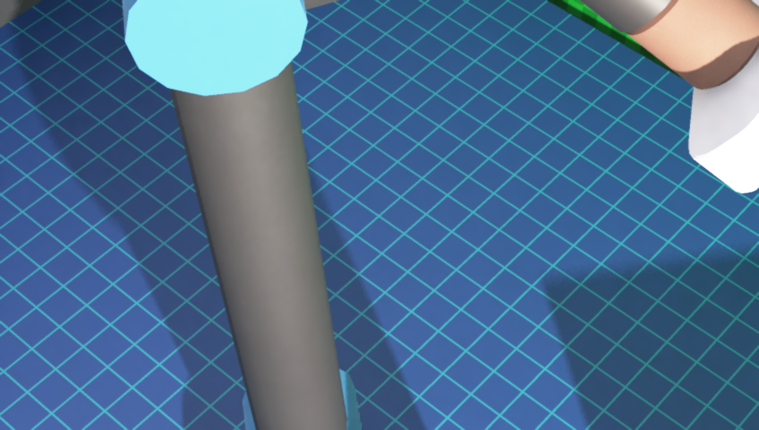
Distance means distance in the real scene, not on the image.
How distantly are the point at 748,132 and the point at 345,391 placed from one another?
26.2cm

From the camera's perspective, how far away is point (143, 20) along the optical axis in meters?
0.468

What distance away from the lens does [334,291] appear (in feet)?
3.110

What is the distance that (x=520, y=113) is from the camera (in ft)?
3.442

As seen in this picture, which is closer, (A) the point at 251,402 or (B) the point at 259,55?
(B) the point at 259,55

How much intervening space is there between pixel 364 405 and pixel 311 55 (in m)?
0.303

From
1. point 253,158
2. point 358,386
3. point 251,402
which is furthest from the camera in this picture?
point 358,386

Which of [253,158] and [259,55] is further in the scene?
[253,158]

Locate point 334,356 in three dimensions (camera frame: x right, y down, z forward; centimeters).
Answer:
(-2.1, 6.5, 67.5)

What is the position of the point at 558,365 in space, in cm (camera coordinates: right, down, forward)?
(11.2, 9.3, 91.4)

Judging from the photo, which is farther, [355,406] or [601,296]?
[601,296]

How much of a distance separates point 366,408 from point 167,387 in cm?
12.2

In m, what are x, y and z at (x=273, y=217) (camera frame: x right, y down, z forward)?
(-0.041, 0.001, 0.570)

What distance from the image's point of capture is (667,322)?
93.6cm

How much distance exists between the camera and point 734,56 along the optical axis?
0.611 m

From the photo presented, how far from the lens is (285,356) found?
2.112 feet

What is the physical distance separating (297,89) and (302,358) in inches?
17.38

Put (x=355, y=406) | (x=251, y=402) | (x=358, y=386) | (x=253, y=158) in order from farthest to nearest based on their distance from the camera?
(x=358, y=386) > (x=355, y=406) > (x=251, y=402) > (x=253, y=158)

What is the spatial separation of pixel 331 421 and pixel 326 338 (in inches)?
2.47

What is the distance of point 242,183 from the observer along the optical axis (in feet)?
1.805

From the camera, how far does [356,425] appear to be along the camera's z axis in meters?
0.742

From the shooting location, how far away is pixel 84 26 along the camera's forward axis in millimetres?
1100
